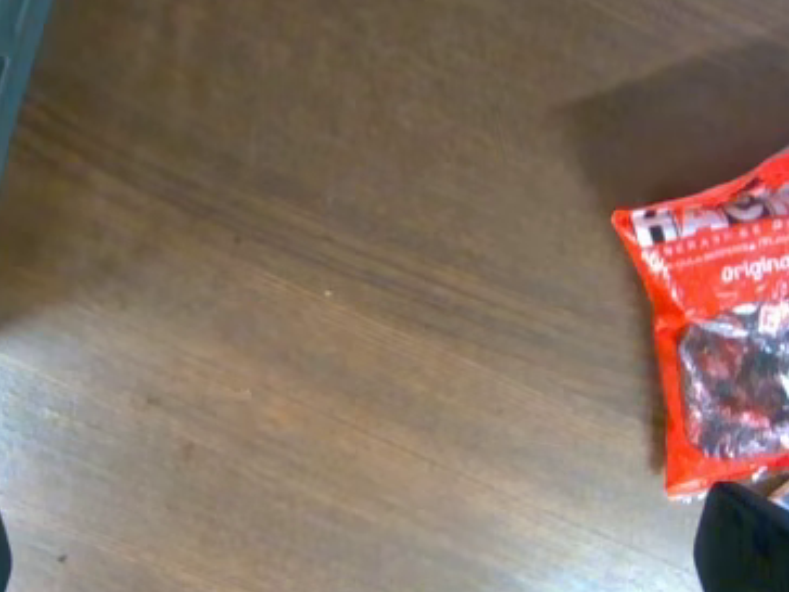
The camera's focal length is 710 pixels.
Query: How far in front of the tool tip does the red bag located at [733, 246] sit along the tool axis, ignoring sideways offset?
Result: about 205 millimetres
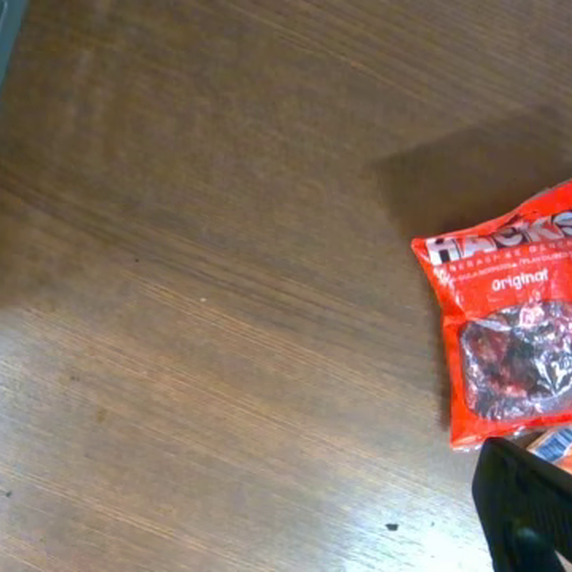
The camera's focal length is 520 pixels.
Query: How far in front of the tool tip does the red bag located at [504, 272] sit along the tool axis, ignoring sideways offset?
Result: about 203 millimetres
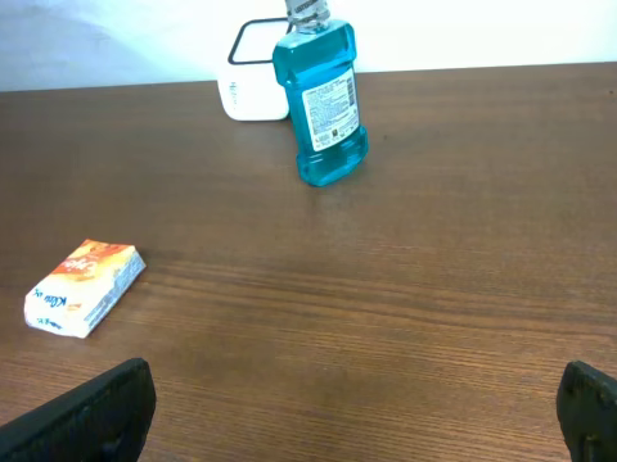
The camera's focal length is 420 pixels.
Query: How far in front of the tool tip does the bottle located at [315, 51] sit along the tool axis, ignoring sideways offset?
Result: about 287 millimetres
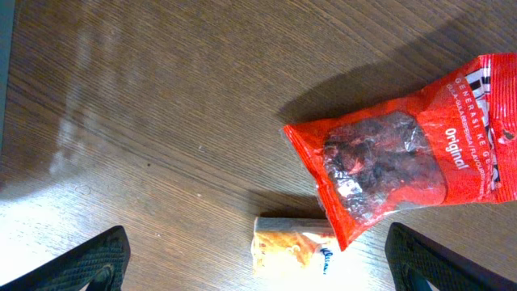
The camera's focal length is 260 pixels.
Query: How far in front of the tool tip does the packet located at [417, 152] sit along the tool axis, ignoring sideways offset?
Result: about 91 millimetres
